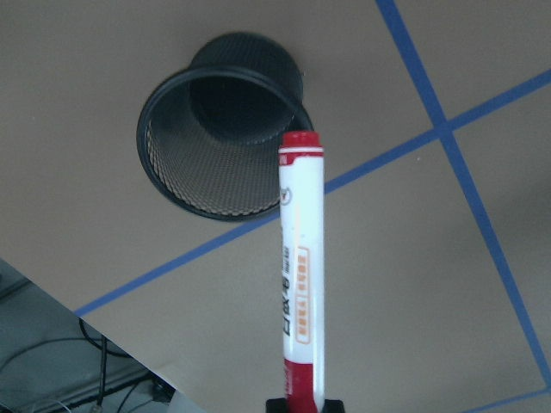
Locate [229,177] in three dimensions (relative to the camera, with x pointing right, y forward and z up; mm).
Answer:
(-31, 265, 20)

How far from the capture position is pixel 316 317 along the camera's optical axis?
0.13 meters

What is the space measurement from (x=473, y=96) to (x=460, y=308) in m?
0.23

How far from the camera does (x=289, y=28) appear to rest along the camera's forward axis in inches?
10.39

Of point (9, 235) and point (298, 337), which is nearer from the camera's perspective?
point (298, 337)

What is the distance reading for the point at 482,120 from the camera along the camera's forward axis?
0.29 meters

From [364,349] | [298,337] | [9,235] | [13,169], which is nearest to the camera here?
[298,337]

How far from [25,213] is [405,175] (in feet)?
1.10

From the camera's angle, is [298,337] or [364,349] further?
[364,349]

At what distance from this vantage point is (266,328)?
1.432ft

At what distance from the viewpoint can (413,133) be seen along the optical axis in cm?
30.3

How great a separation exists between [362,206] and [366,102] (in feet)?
0.30

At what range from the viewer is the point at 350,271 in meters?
0.39

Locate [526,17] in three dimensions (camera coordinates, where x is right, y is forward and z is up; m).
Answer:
(0.161, 0.255, 0.123)

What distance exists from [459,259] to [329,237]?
0.12m

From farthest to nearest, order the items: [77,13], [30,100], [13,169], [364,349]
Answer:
[364,349] > [13,169] > [30,100] > [77,13]

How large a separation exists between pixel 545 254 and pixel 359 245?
17.0 centimetres

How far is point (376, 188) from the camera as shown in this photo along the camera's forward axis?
33.2cm

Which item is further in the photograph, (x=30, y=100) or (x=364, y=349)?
(x=364, y=349)

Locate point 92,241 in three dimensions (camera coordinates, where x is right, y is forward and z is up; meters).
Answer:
(-0.172, 0.375, -0.031)

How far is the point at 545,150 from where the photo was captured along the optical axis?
0.31 m

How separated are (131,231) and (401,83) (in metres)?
0.26

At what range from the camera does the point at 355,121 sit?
0.982 feet
